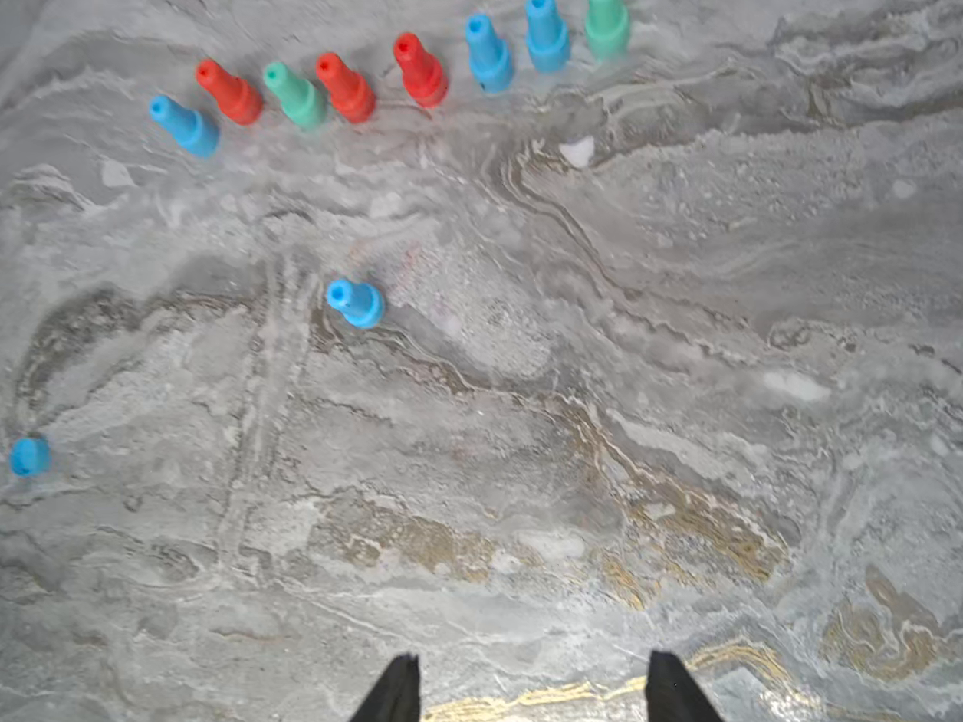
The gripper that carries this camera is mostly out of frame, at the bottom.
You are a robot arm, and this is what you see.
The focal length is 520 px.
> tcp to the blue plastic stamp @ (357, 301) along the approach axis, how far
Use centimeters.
23.4 cm
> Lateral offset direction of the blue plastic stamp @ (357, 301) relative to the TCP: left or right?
left
